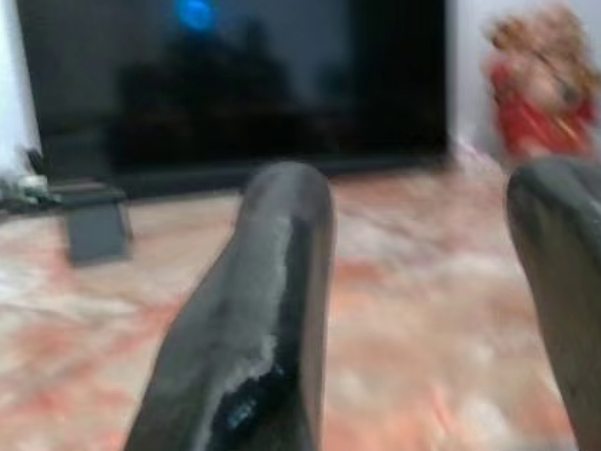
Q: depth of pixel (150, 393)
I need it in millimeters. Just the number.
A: 67
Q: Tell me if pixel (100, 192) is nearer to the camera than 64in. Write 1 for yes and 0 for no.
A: 1
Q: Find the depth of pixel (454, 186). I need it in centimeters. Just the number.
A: 88
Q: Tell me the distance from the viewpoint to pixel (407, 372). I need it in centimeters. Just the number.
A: 41
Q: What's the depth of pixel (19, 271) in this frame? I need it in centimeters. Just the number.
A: 67
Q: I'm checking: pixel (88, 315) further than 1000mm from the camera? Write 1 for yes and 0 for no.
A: 0
